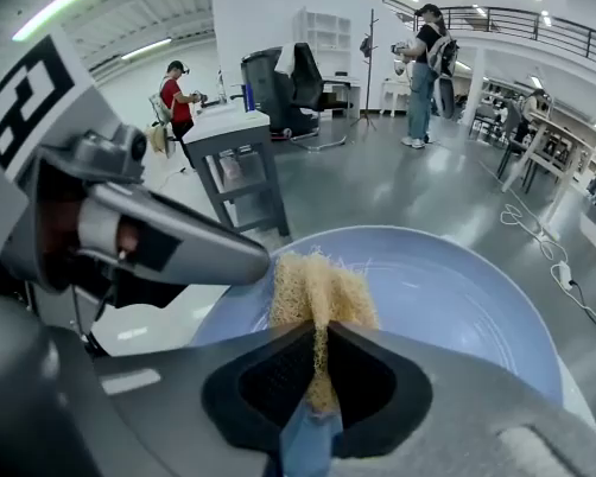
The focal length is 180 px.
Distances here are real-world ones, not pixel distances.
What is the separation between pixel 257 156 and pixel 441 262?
4.429 feet

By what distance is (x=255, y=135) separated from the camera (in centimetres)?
75.2

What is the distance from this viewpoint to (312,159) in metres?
1.528

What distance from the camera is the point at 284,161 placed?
1551 mm

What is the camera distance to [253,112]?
2.828 feet

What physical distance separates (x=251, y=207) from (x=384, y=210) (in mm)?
895

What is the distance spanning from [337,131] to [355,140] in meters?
0.435

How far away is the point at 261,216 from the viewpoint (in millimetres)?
1180

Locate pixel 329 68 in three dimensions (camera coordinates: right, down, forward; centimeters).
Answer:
(44.2, -287.5, 228.6)

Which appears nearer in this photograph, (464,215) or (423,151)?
(464,215)

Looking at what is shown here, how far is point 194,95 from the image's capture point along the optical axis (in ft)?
5.780

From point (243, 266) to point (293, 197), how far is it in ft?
3.656

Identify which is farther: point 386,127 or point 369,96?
point 369,96

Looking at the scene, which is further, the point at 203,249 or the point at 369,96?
the point at 369,96

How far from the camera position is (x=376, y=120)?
8.318 ft

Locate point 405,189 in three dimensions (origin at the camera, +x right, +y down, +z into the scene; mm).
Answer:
(755, -352, 1104)

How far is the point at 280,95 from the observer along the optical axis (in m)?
1.588
